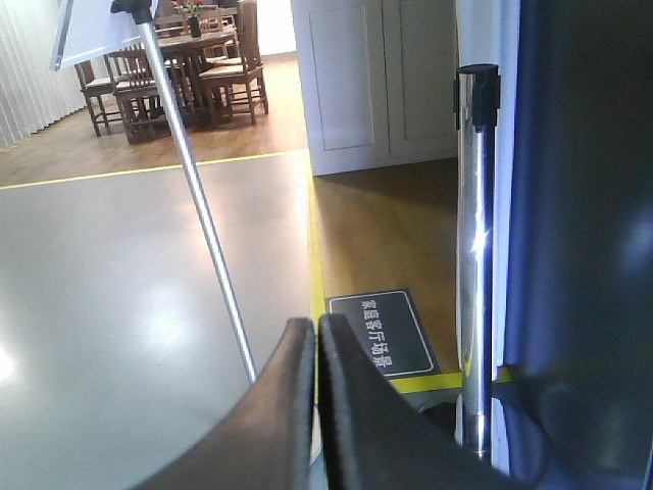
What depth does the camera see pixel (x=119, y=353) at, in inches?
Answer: 67.1in.
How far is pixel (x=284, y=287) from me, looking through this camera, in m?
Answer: 1.942m.
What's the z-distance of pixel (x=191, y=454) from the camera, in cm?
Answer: 6.7cm.
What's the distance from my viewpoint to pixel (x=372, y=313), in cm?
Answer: 171.5cm.
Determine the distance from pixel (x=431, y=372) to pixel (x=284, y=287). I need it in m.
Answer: 0.701m.
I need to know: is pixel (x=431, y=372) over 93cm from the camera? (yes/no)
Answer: Yes.
